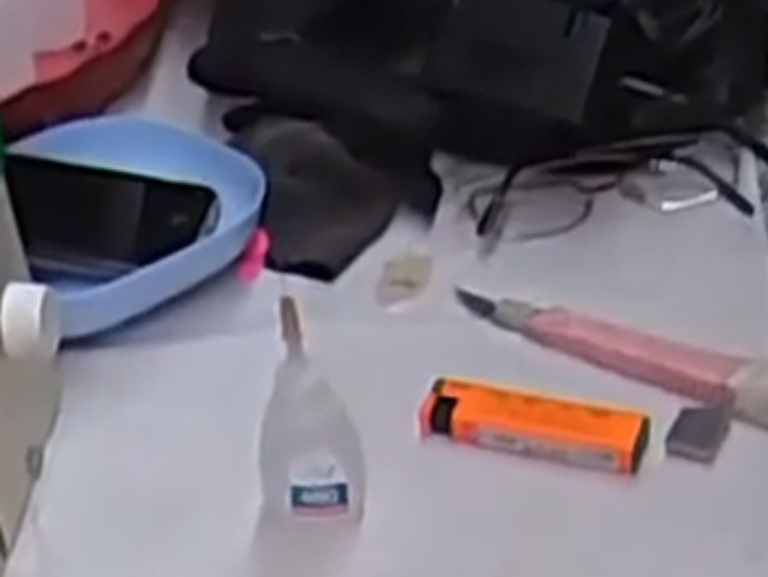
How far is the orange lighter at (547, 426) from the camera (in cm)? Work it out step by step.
Endpoints: (421, 405), (647, 448)
Physical span ~ 8.3 cm
Span in the image = sqrt((647 - 421)**2 + (448 - 405)**2) = 230 px
Focal length ~ 1700 px
Depth = focal length * physical span / span in the image = 1700 * 8.3 / 230 = 61.3 cm
